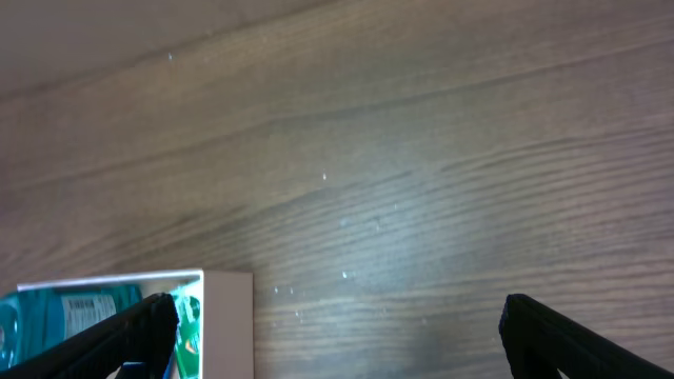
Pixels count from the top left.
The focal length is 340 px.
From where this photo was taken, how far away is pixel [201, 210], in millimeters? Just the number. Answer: 412
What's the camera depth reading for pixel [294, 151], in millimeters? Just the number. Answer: 409
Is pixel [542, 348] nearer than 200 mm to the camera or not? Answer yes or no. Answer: yes
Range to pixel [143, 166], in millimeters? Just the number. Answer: 444
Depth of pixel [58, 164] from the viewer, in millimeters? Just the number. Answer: 473
